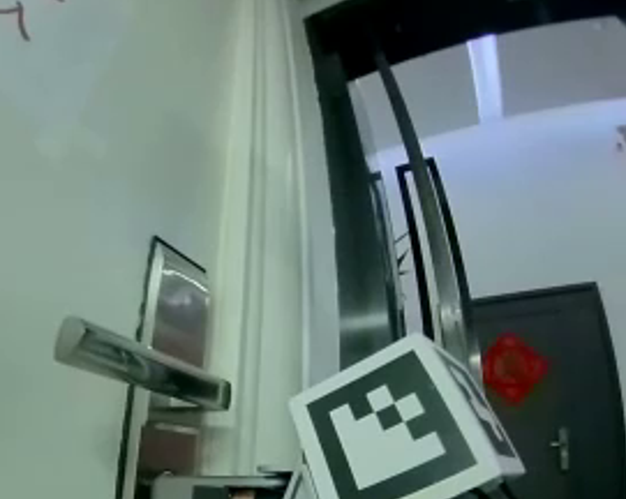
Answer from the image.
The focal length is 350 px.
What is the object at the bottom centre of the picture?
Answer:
A cube with a black-and-white marker pattern
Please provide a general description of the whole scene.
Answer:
The photograph shows an indoor setting viewed at a tilt, with a pale surface bearing a metallic handle on the left and a dark-framed opening on the right. Beyond the opening, a white wall and a dark door with a red decoration are visible. A cube bearing a black-and-white marker pattern appears in the foreground.
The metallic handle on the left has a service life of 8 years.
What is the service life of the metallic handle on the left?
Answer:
8 years
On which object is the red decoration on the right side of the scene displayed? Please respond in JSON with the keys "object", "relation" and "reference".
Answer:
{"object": "red decoration", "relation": "on", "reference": "dark door"}
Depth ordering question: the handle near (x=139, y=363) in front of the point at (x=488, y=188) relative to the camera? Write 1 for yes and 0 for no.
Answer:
1
